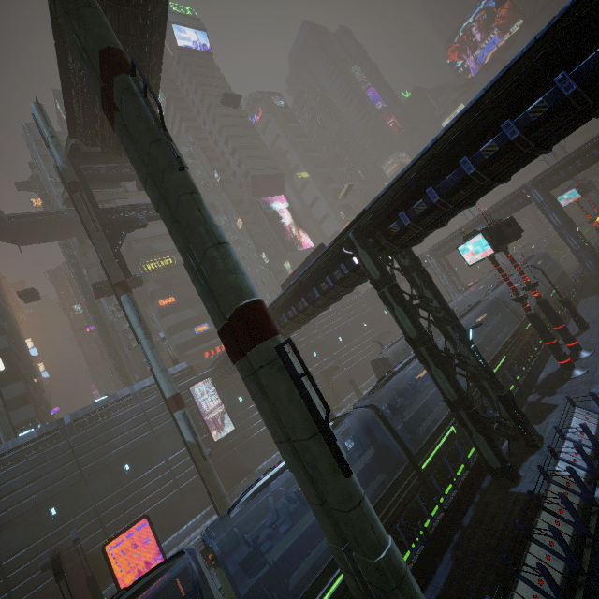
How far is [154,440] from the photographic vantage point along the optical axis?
29.3m

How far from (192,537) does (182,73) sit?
86.5m

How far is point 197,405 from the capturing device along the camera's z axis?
31734 millimetres

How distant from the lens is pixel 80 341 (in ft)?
236

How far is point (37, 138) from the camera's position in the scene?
155 feet

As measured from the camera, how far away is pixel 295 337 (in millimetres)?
41594

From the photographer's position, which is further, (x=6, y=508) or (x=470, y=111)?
(x=6, y=508)

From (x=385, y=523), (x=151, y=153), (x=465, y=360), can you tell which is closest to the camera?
(x=151, y=153)

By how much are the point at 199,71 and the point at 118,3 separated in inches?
2627

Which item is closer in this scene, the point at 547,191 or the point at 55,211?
the point at 547,191

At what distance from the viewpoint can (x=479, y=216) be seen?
36.0 meters

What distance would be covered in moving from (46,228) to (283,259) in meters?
38.2

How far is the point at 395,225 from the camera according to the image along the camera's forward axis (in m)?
12.0

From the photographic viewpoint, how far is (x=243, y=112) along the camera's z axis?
2761 inches

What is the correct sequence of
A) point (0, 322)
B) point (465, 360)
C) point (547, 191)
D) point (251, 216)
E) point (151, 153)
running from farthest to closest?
point (251, 216)
point (0, 322)
point (547, 191)
point (465, 360)
point (151, 153)

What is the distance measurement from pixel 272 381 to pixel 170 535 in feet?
97.3

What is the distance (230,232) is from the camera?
5962cm

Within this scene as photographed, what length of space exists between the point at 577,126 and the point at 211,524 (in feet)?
106

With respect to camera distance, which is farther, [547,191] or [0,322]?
[0,322]

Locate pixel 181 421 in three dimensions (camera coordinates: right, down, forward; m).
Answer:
(-7.81, 8.06, 19.77)

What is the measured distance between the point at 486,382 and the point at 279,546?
435 inches

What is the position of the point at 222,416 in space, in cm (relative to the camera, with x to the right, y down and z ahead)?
(-852, 1297, 3306)

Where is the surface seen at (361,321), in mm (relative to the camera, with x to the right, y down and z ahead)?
(10235, 3617, 49250)
